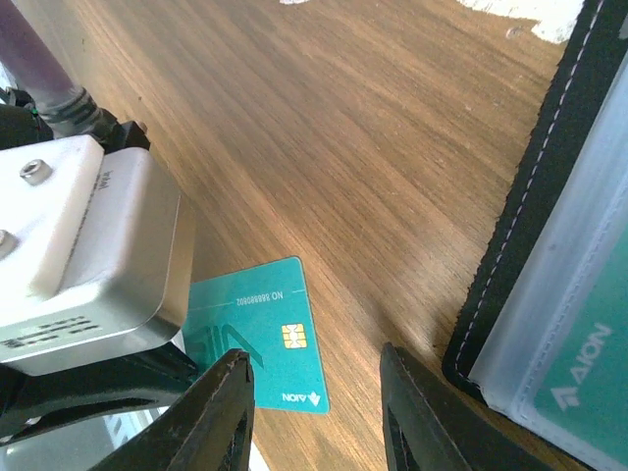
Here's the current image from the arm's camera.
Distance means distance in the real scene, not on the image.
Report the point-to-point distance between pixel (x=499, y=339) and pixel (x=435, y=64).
around 6.9 cm

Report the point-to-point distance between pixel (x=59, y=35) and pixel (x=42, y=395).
around 28.9 cm

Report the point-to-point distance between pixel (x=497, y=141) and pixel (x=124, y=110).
around 20.6 cm

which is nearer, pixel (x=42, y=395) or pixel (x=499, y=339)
pixel (x=499, y=339)

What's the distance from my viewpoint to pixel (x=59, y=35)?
around 28.4 cm

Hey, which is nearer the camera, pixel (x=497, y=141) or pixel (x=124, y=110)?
pixel (x=497, y=141)

